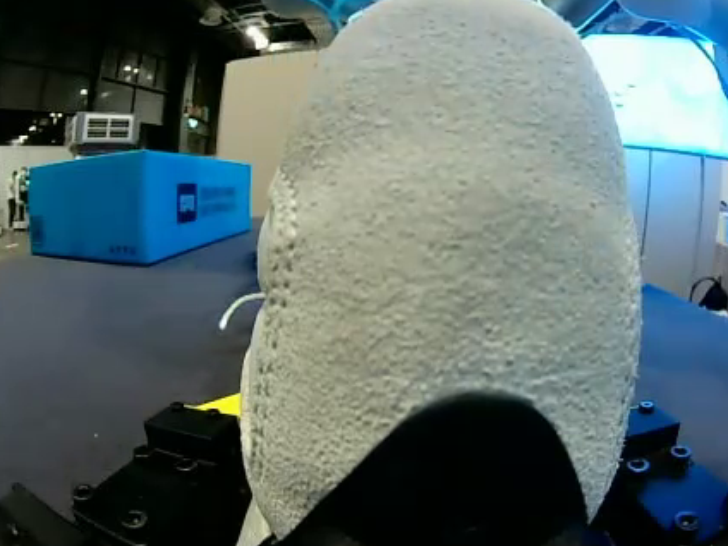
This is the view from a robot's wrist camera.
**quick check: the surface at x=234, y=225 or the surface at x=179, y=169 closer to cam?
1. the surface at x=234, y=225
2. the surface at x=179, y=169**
2

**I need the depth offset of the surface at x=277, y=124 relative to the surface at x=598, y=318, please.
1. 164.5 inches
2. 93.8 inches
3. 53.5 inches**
2

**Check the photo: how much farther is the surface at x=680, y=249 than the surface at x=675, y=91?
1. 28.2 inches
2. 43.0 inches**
1

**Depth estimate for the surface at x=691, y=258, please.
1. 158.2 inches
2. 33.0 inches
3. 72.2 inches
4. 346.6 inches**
3

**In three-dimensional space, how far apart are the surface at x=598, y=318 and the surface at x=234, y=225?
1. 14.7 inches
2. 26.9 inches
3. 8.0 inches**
2

